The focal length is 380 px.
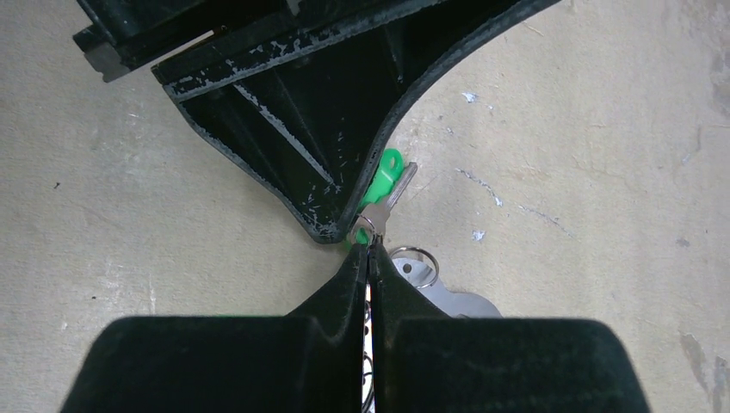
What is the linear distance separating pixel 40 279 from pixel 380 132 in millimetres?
133

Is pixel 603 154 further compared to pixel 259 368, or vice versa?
pixel 603 154

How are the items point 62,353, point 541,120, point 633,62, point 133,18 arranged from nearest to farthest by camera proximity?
point 133,18
point 62,353
point 541,120
point 633,62

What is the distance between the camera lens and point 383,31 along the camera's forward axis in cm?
8.0

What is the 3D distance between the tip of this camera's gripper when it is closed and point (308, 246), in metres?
0.03

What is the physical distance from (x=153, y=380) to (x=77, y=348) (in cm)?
13.9

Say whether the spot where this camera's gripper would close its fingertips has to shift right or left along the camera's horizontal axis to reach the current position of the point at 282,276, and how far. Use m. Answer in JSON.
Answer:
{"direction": "left", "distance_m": 0.035}

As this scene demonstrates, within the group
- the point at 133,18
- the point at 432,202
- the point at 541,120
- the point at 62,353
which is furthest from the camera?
the point at 541,120

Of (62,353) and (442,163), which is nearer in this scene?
(62,353)

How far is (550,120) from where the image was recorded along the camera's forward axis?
20.3 centimetres

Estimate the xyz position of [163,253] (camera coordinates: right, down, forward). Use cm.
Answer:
(-8.1, 1.6, 14.4)

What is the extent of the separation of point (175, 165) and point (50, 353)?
79 mm

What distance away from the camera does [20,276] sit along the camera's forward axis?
131 mm

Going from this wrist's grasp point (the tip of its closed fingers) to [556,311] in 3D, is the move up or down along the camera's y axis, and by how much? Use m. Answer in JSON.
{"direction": "down", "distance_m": 0.035}

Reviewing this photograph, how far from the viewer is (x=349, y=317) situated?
0.08m

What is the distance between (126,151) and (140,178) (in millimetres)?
12

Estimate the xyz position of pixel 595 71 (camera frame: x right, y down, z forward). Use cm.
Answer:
(13.1, -8.3, 21.7)

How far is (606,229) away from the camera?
0.669ft

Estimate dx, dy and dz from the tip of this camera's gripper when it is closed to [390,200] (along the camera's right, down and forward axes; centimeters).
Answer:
(1.0, -2.0, 2.0)

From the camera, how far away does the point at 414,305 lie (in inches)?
3.35

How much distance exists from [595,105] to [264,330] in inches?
9.38

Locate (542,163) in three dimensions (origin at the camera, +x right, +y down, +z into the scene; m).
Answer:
(0.091, -0.026, 0.198)

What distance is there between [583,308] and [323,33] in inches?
7.42

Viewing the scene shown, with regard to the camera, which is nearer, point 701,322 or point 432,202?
point 432,202

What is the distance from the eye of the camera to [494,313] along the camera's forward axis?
0.18 metres

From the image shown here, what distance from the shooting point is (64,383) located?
13.0 centimetres

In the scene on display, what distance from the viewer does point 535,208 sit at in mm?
193
